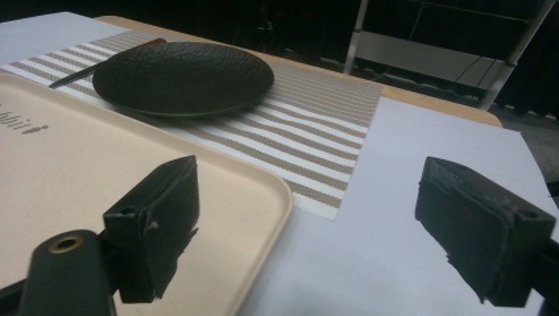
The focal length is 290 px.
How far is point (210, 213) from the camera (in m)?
0.212
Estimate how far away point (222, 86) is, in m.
0.357
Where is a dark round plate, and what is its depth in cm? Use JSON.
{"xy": [169, 79], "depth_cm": 36.0}
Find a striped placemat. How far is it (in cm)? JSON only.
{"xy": [299, 134], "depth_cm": 30.6}
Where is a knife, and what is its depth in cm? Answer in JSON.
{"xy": [82, 74], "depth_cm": 36.2}
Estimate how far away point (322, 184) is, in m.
0.251
